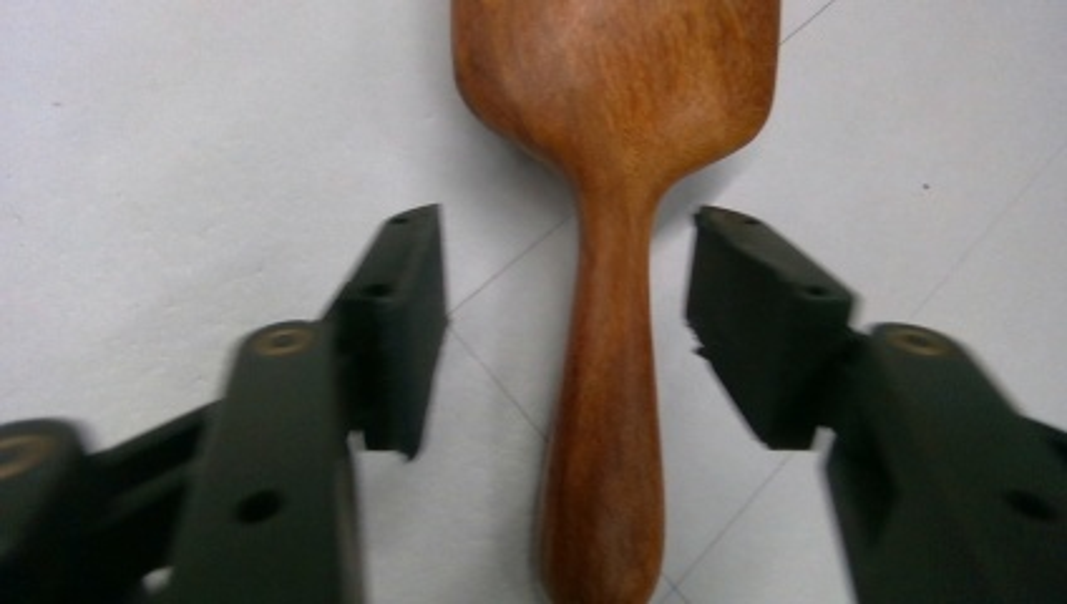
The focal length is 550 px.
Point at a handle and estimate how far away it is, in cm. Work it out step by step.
Position in the image: (602, 507)
Edge pixels: (559, 401), (655, 401)
Size in pixels = 655 - 559 = 96 px
Real size ≈ 2.0 cm
Distance = focal length · real size / size in pixels = 550 · 2.0 / 96 = 11.5 cm
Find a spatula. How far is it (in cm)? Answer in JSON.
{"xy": [625, 84], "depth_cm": 12.3}
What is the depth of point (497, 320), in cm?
14.6
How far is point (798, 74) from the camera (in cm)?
17.5
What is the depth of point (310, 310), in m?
0.139
